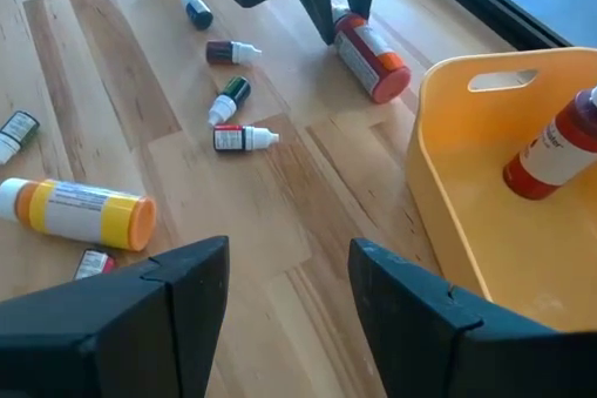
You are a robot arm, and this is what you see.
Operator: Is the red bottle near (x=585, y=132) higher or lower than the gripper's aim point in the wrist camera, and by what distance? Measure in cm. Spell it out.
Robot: up: one centimetre
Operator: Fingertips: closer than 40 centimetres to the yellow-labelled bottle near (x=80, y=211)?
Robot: yes
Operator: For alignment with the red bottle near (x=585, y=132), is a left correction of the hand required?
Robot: no
